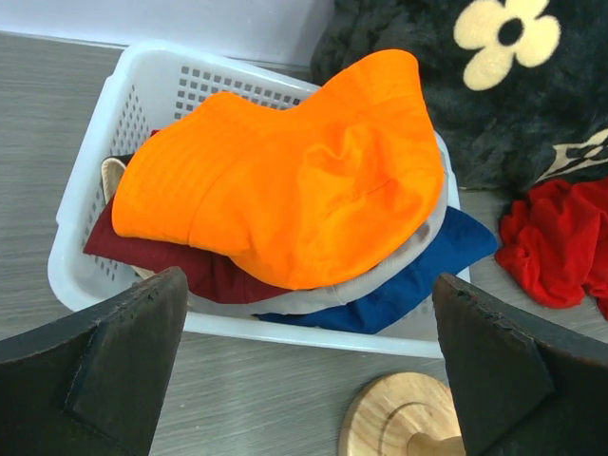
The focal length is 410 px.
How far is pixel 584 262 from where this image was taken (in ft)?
1.663

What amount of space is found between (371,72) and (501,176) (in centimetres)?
30.2

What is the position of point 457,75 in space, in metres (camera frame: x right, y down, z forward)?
(0.158, -0.157, 0.417)

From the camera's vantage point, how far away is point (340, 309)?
343mm

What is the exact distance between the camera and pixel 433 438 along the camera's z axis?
0.395 metres

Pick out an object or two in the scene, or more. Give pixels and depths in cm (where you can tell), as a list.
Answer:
- blue hat (406, 280)
- dark red hat (168, 261)
- grey hat (358, 284): 29.7 cm

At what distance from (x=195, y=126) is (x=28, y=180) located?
217 mm

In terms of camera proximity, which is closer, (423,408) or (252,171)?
(252,171)

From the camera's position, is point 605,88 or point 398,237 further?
point 605,88

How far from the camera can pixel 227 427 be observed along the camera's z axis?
0.364m

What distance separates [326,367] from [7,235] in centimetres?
32.1

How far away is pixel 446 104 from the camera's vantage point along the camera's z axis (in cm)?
43.8

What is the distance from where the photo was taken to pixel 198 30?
1.709 feet

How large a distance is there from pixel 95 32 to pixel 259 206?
0.382 meters

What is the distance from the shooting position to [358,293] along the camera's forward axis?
0.302 metres

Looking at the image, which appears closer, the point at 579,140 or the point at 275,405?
the point at 275,405

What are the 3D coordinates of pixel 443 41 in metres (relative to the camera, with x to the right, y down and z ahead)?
(0.138, -0.186, 0.403)

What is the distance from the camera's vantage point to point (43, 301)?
1.166 feet
